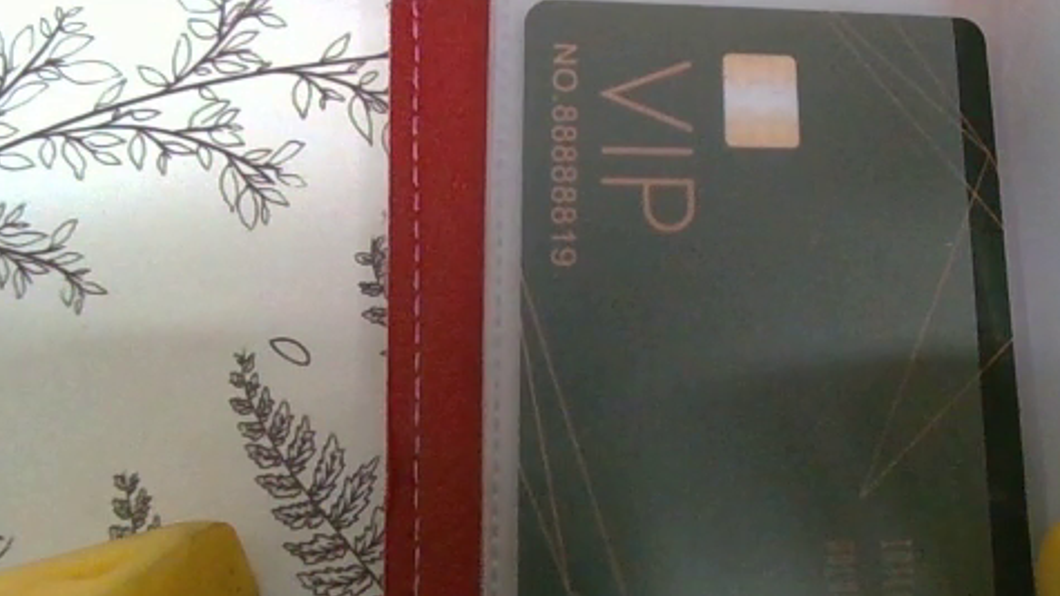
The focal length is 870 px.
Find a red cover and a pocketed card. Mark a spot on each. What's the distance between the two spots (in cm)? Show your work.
Red cover: pixel (440, 1), depth ≈ 10.2 cm
Pocketed card: pixel (759, 548), depth ≈ 8.7 cm
Offset in the image plane ≈ 6.9 cm
Depth offset = 10.2 - 8.7 = 1.5 cm
Distance = √(offset in the image plane² + depth offset²) = √(6.9² + 1.5²) = 7.1 cm
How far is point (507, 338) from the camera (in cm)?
9.1
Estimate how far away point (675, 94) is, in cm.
9.7
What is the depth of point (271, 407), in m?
0.099
